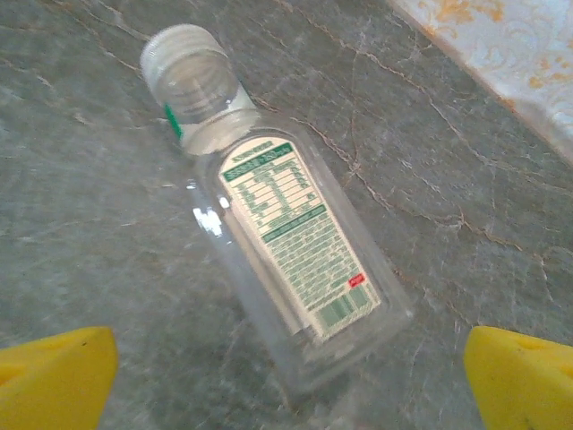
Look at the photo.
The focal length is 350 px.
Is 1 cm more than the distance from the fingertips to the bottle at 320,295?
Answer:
no
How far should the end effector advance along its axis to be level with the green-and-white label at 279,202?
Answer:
49 mm
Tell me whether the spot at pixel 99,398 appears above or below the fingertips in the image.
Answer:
below
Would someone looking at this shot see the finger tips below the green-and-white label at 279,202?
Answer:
yes
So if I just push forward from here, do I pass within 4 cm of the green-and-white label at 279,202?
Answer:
yes
